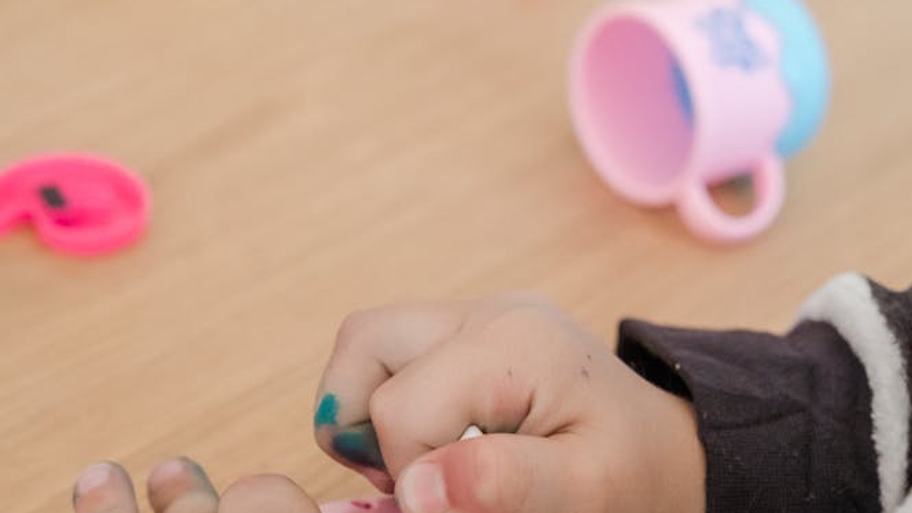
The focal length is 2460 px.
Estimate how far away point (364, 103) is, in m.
0.700
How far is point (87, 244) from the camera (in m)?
0.632
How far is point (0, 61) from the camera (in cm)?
69.3
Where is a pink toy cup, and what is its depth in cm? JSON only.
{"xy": [701, 99], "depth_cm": 64.7}
